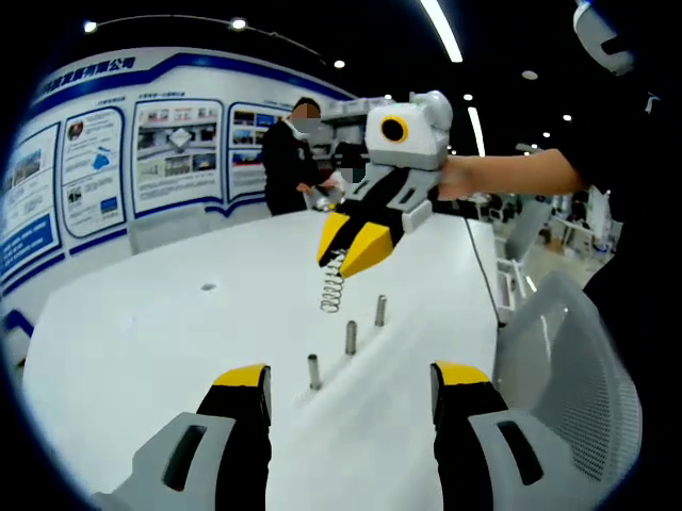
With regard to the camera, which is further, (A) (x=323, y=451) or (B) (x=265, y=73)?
(B) (x=265, y=73)

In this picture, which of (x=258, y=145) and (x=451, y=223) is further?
(x=258, y=145)

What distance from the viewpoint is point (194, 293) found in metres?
0.446

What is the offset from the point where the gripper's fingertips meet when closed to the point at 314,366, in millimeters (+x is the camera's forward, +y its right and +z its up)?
(123, -40, -63)

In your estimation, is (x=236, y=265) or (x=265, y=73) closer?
(x=236, y=265)

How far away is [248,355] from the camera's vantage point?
0.302 meters

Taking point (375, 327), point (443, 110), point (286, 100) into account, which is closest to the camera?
point (443, 110)

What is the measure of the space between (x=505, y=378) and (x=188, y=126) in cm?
252.3

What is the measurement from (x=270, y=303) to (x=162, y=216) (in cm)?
81.6

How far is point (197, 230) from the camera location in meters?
0.933

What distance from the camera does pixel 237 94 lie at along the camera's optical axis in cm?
167.4

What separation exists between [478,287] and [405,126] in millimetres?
496

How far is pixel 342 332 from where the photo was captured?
36.7 centimetres

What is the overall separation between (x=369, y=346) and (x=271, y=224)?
93.3cm

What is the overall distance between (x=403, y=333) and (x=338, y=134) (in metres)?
3.429

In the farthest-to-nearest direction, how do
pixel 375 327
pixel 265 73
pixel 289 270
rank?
pixel 265 73 > pixel 289 270 > pixel 375 327

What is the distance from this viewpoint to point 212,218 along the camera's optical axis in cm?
198.2

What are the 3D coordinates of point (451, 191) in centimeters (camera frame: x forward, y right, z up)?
(23.5, 12.2, 8.2)

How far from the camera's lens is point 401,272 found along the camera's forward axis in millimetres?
603

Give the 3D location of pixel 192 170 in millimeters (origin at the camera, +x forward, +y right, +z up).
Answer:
(1637, -1445, 847)

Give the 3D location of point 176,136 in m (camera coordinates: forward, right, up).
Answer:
(1.373, -1.534, 1.123)

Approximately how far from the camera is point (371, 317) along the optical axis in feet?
1.342

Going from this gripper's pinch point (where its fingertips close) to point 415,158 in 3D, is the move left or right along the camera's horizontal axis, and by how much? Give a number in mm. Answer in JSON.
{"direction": "right", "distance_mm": 61}

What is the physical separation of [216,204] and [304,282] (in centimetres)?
199.0

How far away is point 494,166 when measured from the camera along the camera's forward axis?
224 millimetres

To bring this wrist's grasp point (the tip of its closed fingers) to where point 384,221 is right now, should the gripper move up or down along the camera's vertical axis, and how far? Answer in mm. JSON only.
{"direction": "up", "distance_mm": 89}

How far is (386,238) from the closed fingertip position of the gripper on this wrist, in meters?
0.096
